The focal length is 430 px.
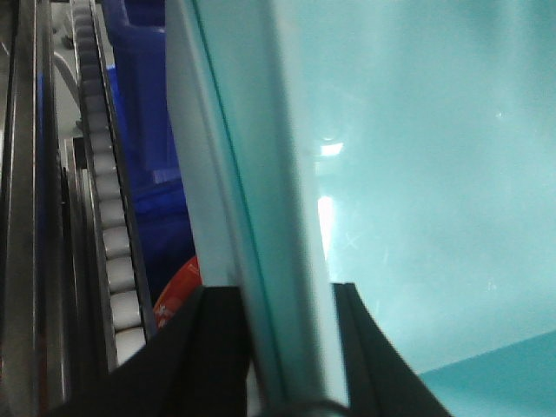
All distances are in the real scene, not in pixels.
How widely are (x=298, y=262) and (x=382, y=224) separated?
0.462 feet

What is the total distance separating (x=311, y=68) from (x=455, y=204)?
0.100m

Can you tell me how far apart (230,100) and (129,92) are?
1.180 ft

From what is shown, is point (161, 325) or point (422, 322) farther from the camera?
point (161, 325)

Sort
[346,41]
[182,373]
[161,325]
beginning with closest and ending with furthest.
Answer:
1. [182,373]
2. [346,41]
3. [161,325]

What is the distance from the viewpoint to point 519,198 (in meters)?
0.226

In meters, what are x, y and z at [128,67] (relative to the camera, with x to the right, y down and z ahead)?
(-0.128, -0.112, 0.396)

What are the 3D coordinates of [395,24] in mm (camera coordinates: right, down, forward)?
(58, -74, 195)

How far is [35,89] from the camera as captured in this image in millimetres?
458

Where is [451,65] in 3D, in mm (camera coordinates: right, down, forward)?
(89, -60, 208)

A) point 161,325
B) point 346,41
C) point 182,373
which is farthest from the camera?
point 161,325

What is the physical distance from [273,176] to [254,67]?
0.022 m

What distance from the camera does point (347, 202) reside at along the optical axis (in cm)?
20.5

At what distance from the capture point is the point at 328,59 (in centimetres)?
19.0

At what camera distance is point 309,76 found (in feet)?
0.625

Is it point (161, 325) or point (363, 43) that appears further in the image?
point (161, 325)

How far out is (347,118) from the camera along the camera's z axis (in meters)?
0.198

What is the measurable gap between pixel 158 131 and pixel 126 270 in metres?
0.173

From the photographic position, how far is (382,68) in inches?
7.76

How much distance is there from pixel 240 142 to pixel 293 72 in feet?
0.087

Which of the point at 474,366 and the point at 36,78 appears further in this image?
the point at 36,78

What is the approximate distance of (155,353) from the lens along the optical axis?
78 millimetres

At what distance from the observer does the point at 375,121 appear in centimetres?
20.2
